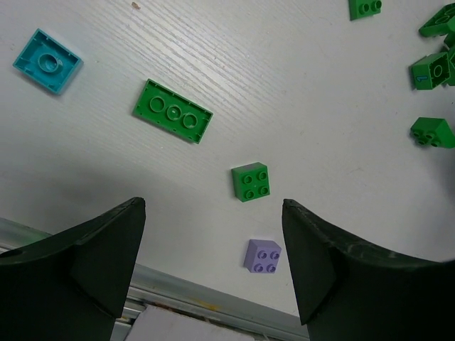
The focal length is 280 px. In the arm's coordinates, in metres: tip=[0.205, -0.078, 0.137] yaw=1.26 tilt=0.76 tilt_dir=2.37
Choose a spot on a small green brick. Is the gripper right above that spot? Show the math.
Small green brick: pixel (250, 177)
Going straight down, the gripper lands at: (166, 163)
Gap right in the image ≈ 0.078 m
Gap up in the image ≈ -0.016 m
Image right, in the arm's axes = (cos(yaw), sin(yaw)) = (cos(1.26), sin(1.26)) = (0.306, 0.952)
Image up, in the arm's axes = (-sin(yaw), cos(yaw)) = (-0.952, 0.306)
Move = gap right × image right + gap up × image up = 0.078 × (0.306, 0.952) + (-0.016) × (-0.952, 0.306) = (0.039, 0.069) m
Target = tip + move = (0.205, -0.078) + (0.039, 0.069) = (0.244, -0.009) m
Distance to move = √(0.039² + 0.069²) = 0.079 m
Lined up (within 0.02 m)? 0.079 ≥ 0.02, so no
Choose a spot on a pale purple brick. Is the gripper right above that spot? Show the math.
Pale purple brick: pixel (263, 252)
Going straight down, the gripper lands at: (166, 163)
Gap right in the image ≈ 0.094 m
Gap up in the image ≈ -0.101 m
Image right, in the arm's axes = (cos(yaw), sin(yaw)) = (cos(1.26), sin(1.26)) = (0.306, 0.952)
Image up, in the arm's axes = (-sin(yaw), cos(yaw)) = (-0.952, 0.306)
Move = gap right × image right + gap up × image up = 0.094 × (0.306, 0.952) + (-0.101) × (-0.952, 0.306) = (0.125, 0.059) m
Target = tip + move = (0.205, -0.078) + (0.125, 0.059) = (0.330, -0.019) m
Distance to move = √(0.125² + 0.059²) = 0.138 m
Lined up (within 0.02 m)? 0.138 ≥ 0.02, so no
